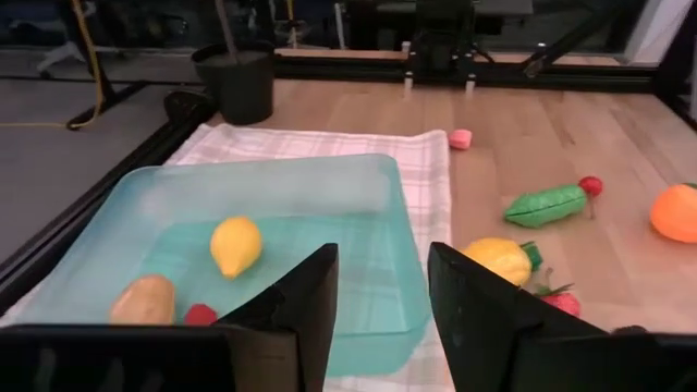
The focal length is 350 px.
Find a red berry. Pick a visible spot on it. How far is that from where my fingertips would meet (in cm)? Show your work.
Where the fingertips would meet: at (384, 261), depth: about 11.0 cm
Red berry: at (199, 316), depth: about 25.7 cm
Ahead = object depth - fingertip depth = 25.7 - 11.0 = 14.7 cm
Right of the fingertips: about -12.1 cm
Down from the fingertips: about 6.6 cm
Straight-line distance = sqrt(ahead^2 + right^2 + down^2) = sqrt(14.7^2 + (-12.1)^2 + 6.6^2) = 20.2 cm
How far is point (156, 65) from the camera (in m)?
2.963
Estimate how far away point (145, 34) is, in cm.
326.9
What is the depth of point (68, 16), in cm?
219.2
